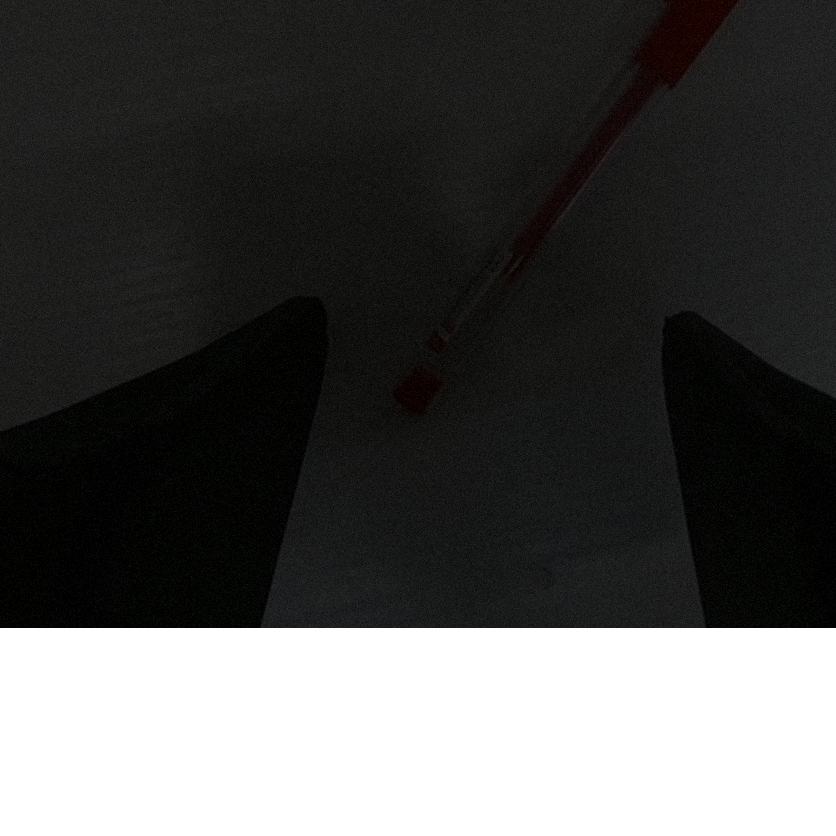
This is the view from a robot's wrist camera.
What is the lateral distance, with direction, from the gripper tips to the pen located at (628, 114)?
Right by 2.8 centimetres

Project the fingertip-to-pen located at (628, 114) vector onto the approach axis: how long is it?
4.1 centimetres

